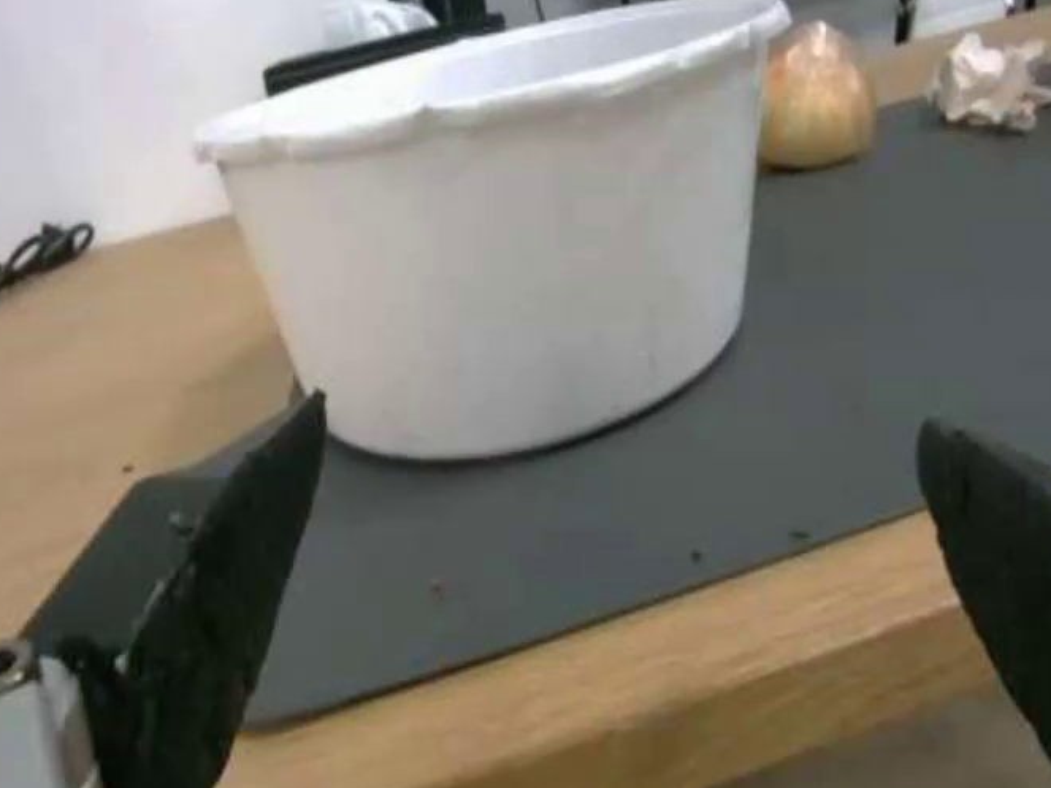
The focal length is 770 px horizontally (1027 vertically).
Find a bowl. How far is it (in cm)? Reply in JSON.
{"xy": [512, 233], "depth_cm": 22.0}
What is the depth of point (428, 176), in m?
0.211
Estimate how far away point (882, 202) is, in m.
0.403
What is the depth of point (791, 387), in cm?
26.8
